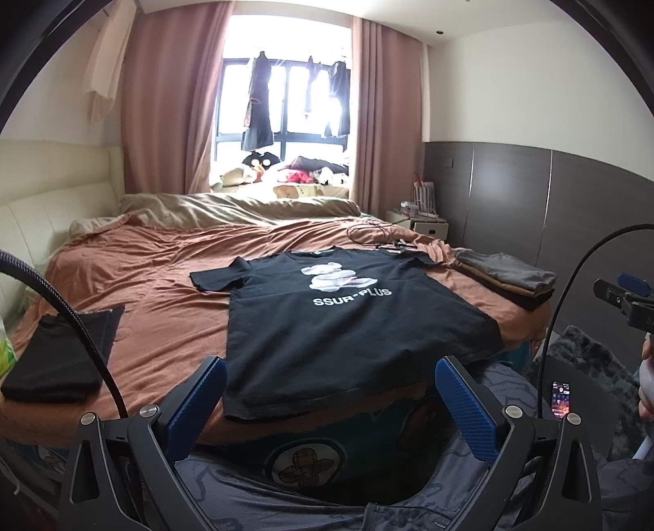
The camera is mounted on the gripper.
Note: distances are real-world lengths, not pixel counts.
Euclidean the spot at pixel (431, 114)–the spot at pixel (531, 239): 1.49 metres
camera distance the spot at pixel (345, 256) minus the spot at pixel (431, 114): -0.96 metres
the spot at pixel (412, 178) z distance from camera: 2.04 metres
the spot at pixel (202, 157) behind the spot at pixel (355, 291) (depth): 0.86 metres
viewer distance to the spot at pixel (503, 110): 1.18 metres
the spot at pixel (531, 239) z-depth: 1.25 metres
